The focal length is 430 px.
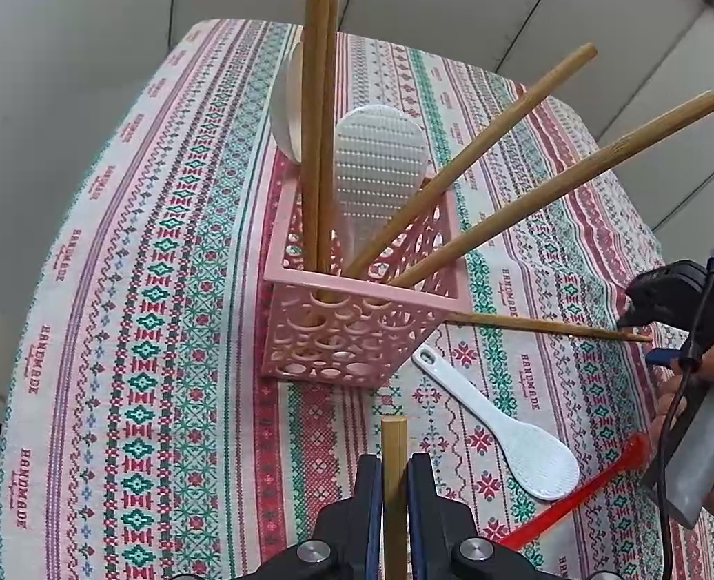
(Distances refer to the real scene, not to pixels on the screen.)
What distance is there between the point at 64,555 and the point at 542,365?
0.324m

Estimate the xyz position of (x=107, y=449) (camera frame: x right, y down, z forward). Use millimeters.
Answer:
(-131, 75, 179)

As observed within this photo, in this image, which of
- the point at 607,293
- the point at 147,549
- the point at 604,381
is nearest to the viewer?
the point at 147,549

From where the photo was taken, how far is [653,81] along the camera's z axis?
871 millimetres

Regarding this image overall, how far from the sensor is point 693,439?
0.496 feet

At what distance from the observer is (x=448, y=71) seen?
0.524 m

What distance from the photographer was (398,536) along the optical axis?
0.348 ft

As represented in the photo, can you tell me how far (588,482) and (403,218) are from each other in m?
0.218

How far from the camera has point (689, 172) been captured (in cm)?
76.4

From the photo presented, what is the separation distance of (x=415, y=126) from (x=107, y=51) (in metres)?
0.684

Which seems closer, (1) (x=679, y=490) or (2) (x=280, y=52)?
(1) (x=679, y=490)

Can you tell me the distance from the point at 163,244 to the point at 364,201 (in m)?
0.143

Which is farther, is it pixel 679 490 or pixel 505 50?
pixel 505 50

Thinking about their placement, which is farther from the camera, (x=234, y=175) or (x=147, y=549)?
(x=234, y=175)

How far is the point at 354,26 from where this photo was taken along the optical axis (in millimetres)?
862

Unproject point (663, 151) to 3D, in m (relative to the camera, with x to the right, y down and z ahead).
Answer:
(0.770, -0.402, 0.849)

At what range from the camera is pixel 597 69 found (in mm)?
903

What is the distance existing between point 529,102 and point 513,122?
1.4 cm

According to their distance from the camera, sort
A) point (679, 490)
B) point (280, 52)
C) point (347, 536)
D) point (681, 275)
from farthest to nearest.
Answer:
point (280, 52) → point (681, 275) → point (679, 490) → point (347, 536)

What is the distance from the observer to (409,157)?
183 millimetres

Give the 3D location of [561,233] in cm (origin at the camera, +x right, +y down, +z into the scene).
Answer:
(20.0, -6.2, 38.5)

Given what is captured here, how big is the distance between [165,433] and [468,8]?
1024 mm

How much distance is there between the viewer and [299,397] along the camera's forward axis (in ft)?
0.736
